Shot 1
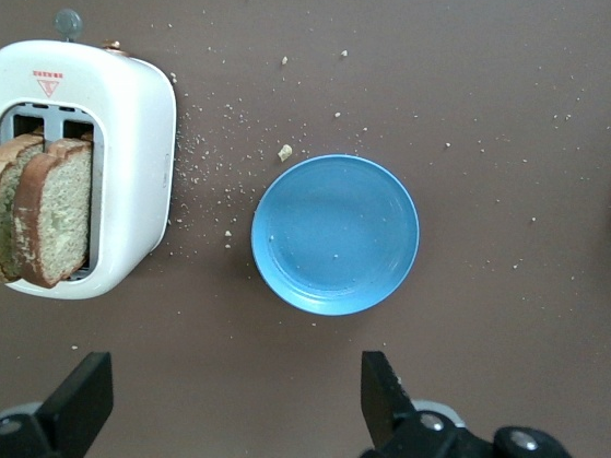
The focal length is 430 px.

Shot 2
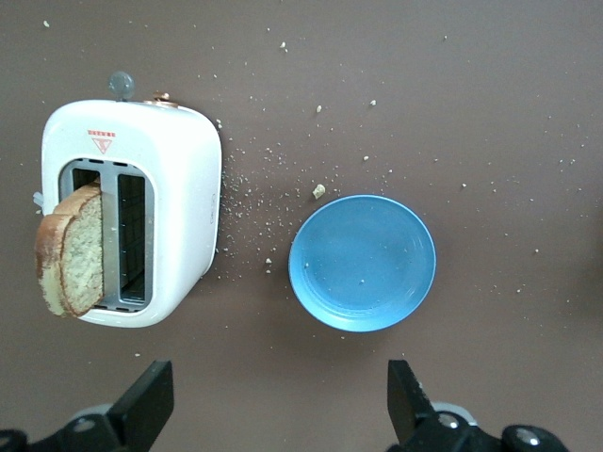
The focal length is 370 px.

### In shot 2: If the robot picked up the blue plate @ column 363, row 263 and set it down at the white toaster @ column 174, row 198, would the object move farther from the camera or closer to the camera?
closer

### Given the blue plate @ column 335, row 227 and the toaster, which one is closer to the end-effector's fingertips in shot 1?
toaster

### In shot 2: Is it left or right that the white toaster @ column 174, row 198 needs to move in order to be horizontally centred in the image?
right

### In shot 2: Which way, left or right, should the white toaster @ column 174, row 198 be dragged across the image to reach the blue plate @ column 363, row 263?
right

